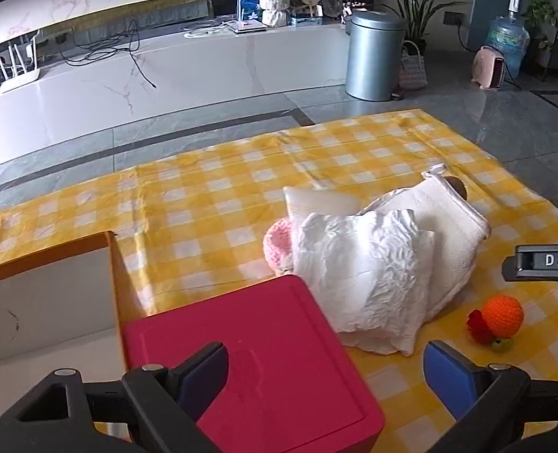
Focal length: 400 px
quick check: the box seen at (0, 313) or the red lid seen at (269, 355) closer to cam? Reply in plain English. Between the box seen at (0, 313) and the red lid seen at (269, 355), the one closer to the camera is the red lid.
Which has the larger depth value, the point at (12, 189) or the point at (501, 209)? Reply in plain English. Seen from the camera, of the point at (12, 189) and the point at (501, 209) the further one is the point at (12, 189).
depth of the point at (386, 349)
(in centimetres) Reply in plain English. From where the picture was taken, the point at (386, 349) is about 32.7 cm away.
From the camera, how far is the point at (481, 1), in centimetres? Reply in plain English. The distance from the camera to the point at (481, 1) is 201.7 cm.
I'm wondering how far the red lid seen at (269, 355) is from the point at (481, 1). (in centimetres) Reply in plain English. The 3D distance between the point at (481, 1) and the red lid seen at (269, 355) comes to 266.6 cm.
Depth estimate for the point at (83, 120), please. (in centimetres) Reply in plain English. The camera sees the point at (83, 120) at a depth of 149.3 cm.
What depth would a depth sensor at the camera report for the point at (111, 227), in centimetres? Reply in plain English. The depth of the point at (111, 227) is 46.2 cm.
